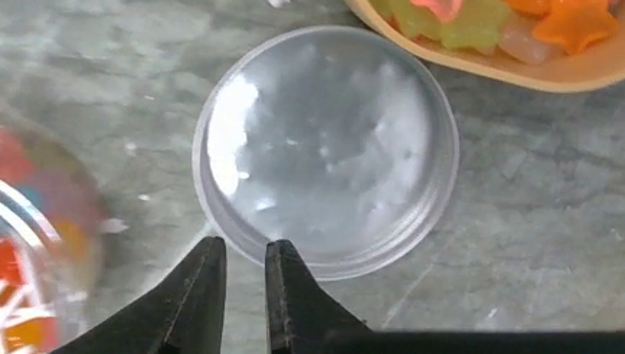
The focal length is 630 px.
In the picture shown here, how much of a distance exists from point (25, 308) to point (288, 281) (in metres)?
0.10

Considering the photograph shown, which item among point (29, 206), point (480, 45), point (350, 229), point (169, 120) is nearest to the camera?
point (29, 206)

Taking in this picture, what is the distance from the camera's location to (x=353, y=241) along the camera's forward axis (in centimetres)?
22.5

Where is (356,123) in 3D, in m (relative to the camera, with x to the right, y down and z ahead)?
(0.014, -0.018, 0.212)

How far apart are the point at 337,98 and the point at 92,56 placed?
8.0 centimetres

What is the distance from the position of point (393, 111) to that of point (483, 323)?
0.09 meters

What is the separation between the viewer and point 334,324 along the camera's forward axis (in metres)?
0.09

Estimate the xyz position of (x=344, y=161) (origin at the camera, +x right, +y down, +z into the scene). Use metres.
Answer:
(0.011, -0.005, 0.215)

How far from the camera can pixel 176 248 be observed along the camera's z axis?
0.22 m

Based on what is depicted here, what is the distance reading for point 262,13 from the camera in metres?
0.20

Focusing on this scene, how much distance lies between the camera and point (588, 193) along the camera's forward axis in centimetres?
23.0

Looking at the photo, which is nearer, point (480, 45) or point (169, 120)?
point (480, 45)

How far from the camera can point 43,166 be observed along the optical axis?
0.18m

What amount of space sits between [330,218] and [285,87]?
4.9 cm

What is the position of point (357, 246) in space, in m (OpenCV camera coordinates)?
(0.016, 0.025, 0.226)

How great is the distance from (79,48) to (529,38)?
0.451ft

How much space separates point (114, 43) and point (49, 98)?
0.03 meters

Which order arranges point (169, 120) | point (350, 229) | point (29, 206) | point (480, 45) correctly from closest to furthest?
1. point (29, 206)
2. point (480, 45)
3. point (169, 120)
4. point (350, 229)

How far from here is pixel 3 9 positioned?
0.19 meters

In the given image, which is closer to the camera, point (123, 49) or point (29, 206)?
point (29, 206)

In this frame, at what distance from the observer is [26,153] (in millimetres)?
184

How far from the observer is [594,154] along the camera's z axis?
0.740 ft

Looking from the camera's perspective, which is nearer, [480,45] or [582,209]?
[480,45]
